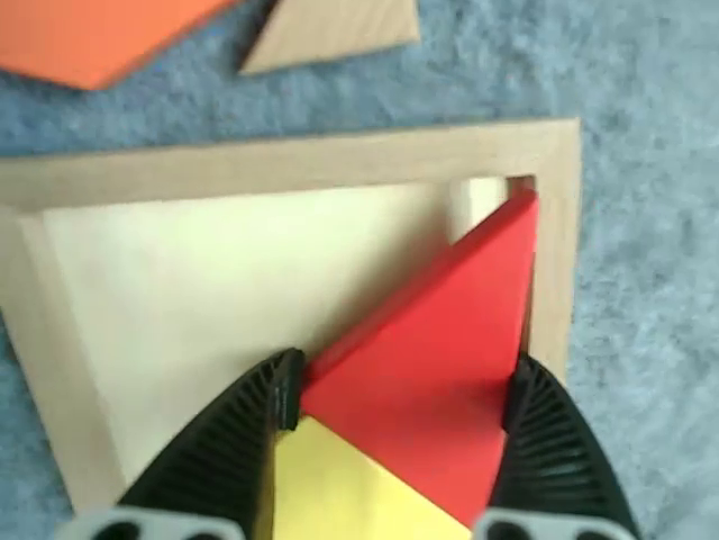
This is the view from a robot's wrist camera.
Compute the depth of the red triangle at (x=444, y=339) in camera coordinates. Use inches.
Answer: Around 4.1 in.
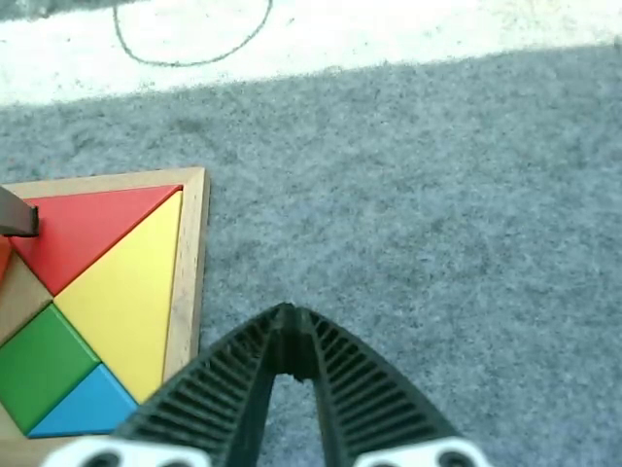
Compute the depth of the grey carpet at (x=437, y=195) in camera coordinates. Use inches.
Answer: Around 7.5 in.
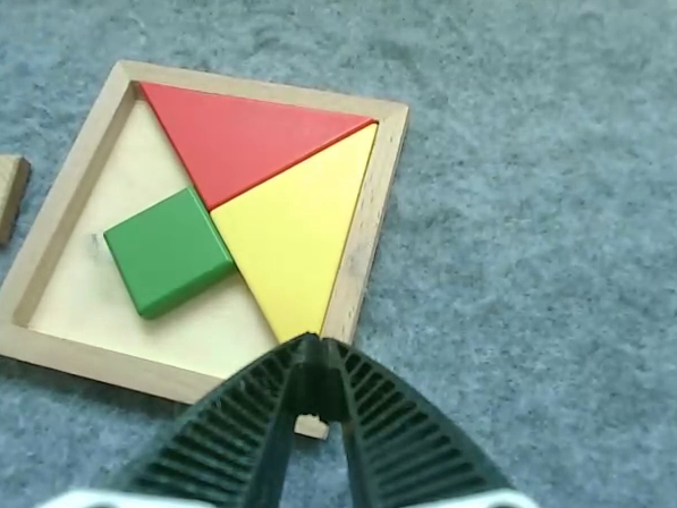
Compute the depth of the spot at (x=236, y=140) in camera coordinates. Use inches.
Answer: Around 7.4 in.
